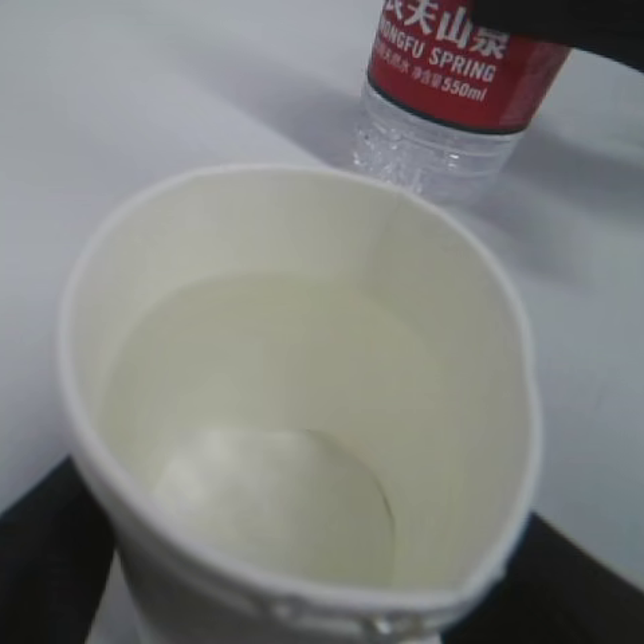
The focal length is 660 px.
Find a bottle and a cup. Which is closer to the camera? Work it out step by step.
Bottle: at (470, 103), depth ~ 22.7 cm
Cup: at (428, 495), depth ~ 11.7 cm
Comparison: 11.7 < 22.7
Answer: cup
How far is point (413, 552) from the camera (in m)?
0.125
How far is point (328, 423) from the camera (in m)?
0.147
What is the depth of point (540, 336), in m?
0.212
